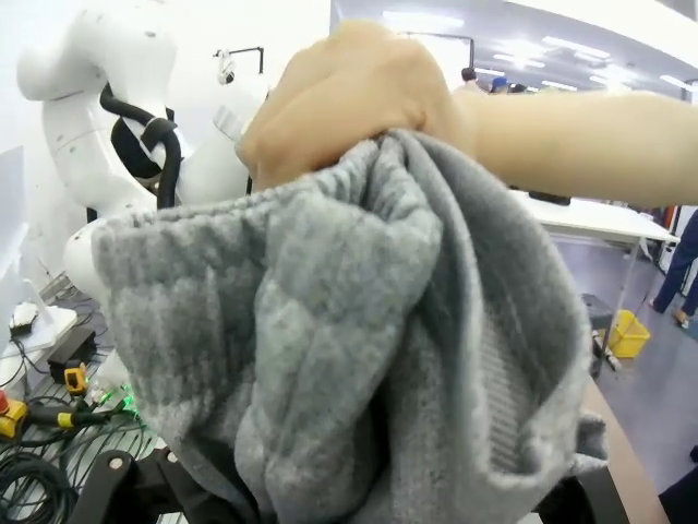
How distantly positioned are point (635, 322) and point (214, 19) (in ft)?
13.787

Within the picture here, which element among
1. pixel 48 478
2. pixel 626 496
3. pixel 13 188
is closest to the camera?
pixel 626 496

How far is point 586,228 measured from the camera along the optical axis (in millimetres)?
1594

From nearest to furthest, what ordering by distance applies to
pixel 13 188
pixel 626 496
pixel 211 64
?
1. pixel 626 496
2. pixel 13 188
3. pixel 211 64

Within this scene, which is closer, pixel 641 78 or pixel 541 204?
pixel 541 204

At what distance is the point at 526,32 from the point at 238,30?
344.7cm

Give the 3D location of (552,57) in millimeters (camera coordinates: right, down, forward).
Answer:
(3122, -3314, 4878)

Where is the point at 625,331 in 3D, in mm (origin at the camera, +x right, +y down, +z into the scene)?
(1732, 364, 2039)

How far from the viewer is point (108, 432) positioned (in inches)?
23.97

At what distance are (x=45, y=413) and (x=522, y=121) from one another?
858mm

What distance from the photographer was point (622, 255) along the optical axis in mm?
3822

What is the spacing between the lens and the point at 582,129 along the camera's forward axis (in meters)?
0.192

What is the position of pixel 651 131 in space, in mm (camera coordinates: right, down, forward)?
(190, -89, 185)

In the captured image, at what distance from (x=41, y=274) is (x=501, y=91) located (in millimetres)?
4218

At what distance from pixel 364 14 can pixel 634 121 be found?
526.0 centimetres

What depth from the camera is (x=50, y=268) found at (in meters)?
2.387

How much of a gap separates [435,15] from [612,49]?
231.0cm

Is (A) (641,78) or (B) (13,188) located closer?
(B) (13,188)

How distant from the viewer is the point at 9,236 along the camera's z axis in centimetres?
69.5

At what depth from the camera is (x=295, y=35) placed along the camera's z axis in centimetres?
336.6

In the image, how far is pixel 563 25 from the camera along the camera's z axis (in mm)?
3348

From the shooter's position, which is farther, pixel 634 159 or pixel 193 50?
pixel 193 50

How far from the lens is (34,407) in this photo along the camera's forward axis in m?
0.582
